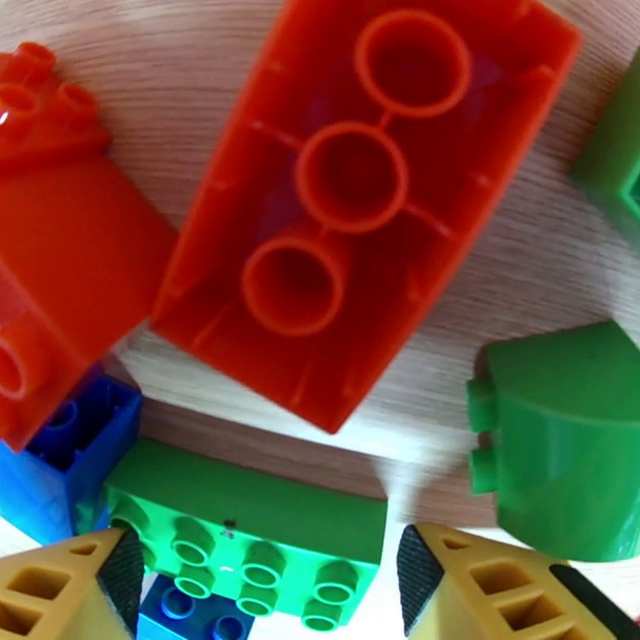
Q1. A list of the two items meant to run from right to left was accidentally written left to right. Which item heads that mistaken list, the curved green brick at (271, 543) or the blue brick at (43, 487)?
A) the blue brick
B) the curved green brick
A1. A

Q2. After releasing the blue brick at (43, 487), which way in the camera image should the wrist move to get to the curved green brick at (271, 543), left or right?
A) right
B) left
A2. A

